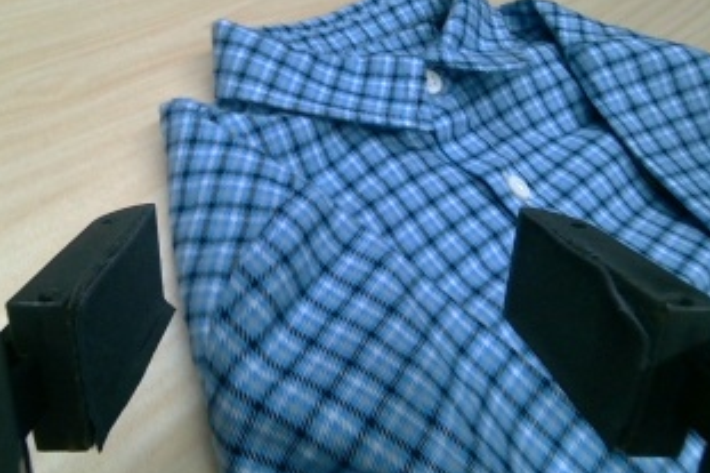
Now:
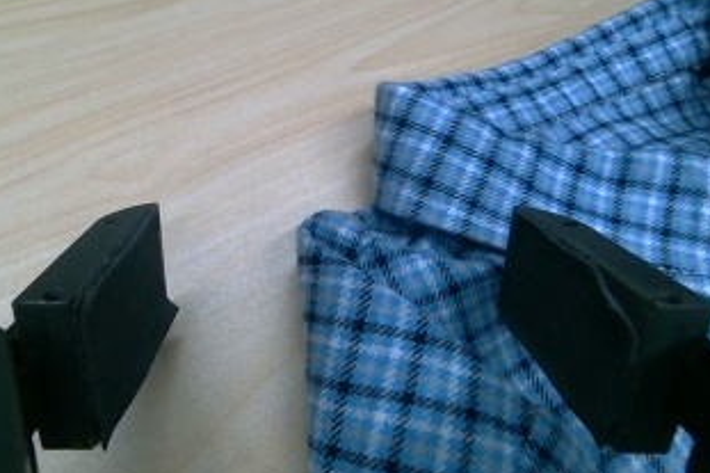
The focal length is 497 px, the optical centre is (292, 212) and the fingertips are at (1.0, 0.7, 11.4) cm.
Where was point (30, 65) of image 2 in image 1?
out of view
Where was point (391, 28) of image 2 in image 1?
[232, 1]
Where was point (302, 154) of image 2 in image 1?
[170, 76]
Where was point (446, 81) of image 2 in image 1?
[265, 27]
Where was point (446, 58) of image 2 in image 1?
[269, 19]
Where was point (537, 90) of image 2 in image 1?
[329, 34]
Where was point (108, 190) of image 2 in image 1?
[30, 101]
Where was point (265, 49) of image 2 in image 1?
[142, 15]
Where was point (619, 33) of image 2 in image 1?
out of view
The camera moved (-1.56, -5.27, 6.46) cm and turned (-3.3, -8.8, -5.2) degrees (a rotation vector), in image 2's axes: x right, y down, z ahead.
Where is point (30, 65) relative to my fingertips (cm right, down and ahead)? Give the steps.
In image 1: out of view, so can't triangulate
Estimated depth ~ 14.5 cm
Right of the camera = (x - centre x) * depth / focal length = (30 - 292) * 14.5 / 497 = -7.6 cm
Down from the camera = (y - centre y) * depth / focal length = (65 - 212) * 14.5 / 497 = -4.3 cm
From the fingertips = (right, down, depth) - fingertips = (-7.6, -4.3, 14.5) - (1.0, 0.7, 11.4) = (-8.6, -5.0, 3.1) cm
Between the fingers? no
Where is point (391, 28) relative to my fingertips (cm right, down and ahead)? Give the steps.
In image 1: (232, 1)
Lens distortion: small
With the camera's turn undone = (232, 1) rotated by (3.3, 8.8, 5.2) degrees = (329, -34)
Parallax in x = 329 - 391 = -62 px
Pixels from centre = 329 - 292 = 37 px
Depth = (focal length * move right - pixels from centre * move ahead) / parallax = (497 * (-1.56) - 37 * 6.46) / (-62) = (-775.32 - 239.02) / (-62) = -1014.34 / (-62) = 16.4 cm
Right of the camera = (x - centre x) * depth / focal length = (391 - 292) * 16.4 / 497 = 3.3 cm
Down from the camera = (y - centre y) * depth / focal length = (28 - 212) * 16.4 / 497 = -6.1 cm
From the fingertips = (right, down, depth) - fingertips = (3.3, -6.1, 16.4) - (1.0, 0.7, 11.4) = (2.3, -6.8, 5.0) cm
Between the fingers? no
